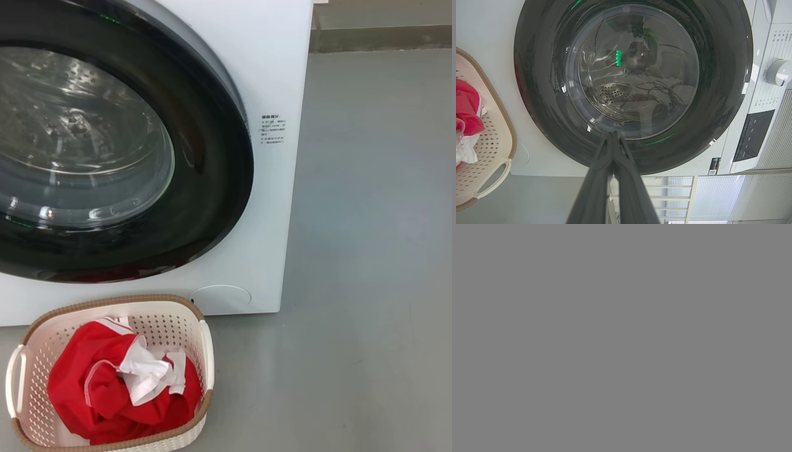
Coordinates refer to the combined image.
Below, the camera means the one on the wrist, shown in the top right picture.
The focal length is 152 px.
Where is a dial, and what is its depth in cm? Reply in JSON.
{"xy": [780, 71], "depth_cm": 27.8}
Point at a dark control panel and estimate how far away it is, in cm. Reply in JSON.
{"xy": [753, 136], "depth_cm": 36.2}
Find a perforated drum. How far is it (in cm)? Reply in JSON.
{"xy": [617, 95], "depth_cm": 37.6}
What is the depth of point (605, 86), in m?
0.37
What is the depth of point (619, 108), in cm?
38.6
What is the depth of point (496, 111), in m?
0.36
